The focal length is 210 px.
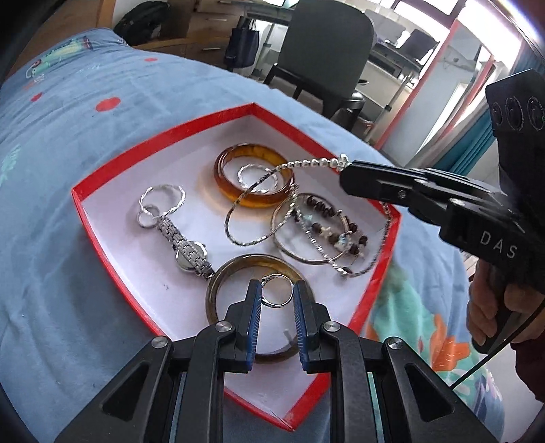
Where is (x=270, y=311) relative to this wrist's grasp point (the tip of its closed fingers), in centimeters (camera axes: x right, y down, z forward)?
(-0.4, 1.9, 0.6)

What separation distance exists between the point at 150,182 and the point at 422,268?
0.986 ft

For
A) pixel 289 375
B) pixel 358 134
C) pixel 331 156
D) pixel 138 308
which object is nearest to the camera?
pixel 138 308

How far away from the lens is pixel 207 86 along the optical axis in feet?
0.901

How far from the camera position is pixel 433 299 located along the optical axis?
7.49 inches

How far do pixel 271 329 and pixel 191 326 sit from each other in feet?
0.174

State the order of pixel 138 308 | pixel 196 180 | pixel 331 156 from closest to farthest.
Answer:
1. pixel 138 308
2. pixel 196 180
3. pixel 331 156

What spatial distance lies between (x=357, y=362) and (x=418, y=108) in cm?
235.2

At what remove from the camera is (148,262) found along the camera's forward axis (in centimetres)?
12.6

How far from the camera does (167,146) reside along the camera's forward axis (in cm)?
15.3

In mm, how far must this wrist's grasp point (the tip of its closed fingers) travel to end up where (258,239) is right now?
46

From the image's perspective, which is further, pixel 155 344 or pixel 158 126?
pixel 158 126

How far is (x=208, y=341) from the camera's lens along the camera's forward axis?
68 mm

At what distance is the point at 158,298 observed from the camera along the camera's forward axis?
0.382 ft

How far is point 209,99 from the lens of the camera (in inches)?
9.70

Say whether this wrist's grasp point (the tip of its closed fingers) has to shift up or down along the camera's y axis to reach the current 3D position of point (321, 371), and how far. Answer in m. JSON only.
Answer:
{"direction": "down", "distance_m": 0.018}

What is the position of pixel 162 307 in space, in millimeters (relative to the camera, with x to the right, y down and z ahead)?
(-74, 48, 114)

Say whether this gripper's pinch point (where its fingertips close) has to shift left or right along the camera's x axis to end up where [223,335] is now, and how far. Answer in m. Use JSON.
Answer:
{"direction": "left", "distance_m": 0.020}

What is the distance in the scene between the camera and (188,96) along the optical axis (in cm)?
24.1

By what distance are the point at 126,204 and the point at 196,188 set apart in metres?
0.063

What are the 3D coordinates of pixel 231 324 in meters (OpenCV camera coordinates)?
(-0.018, 0.038, 0.079)

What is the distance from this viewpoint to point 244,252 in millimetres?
153

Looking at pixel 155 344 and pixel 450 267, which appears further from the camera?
pixel 450 267

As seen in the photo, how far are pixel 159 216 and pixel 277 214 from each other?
98 mm

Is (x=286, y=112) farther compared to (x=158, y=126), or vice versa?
(x=286, y=112)

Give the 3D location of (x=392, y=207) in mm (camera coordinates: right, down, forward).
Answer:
(115, -25, 186)

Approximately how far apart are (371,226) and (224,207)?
0.477 ft
